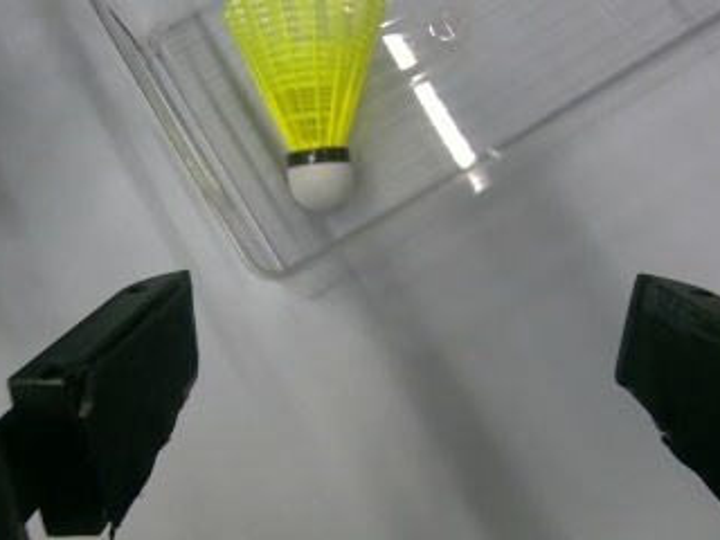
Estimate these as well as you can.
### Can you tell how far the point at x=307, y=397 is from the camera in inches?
about 8.2 in

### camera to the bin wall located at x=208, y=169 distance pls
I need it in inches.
about 8.7 in

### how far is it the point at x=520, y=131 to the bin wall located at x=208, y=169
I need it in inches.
about 5.6 in

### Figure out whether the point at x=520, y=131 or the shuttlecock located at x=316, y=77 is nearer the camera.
the shuttlecock located at x=316, y=77

